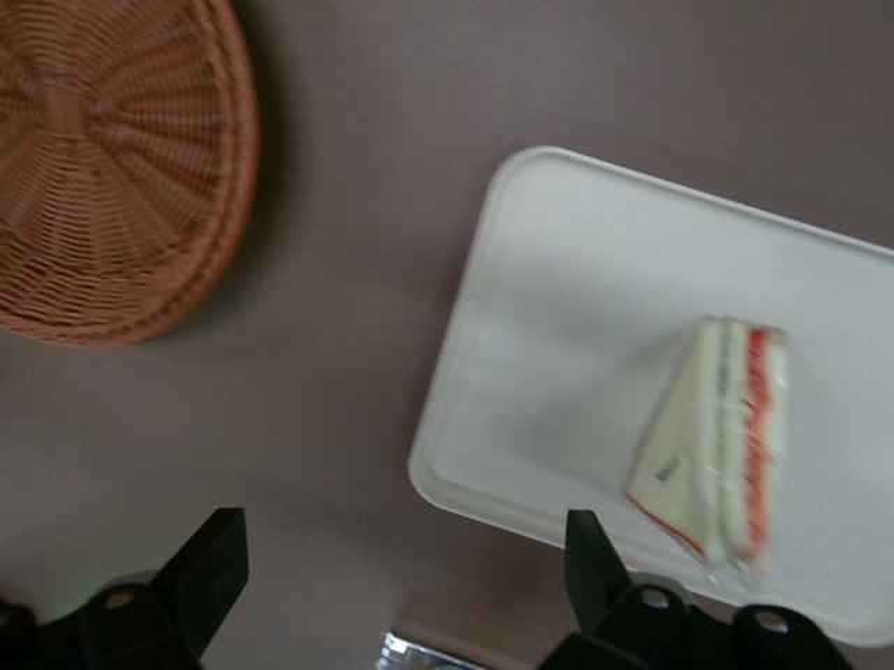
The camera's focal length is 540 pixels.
[request] Along the gripper's forward direction, how far do the fingertips have left to the tray at pixel column 597, row 265?
[reply] 19.2 cm.
[request] I'd like to know the vertical offset, gripper frame, from my fingers' line to the tray at pixel column 597, row 265.
[reply] Up: 7.0 cm.
[request] For the tray at pixel column 597, row 265, what's the left/right correction for the gripper?
[reply] Right: 10.6 cm.
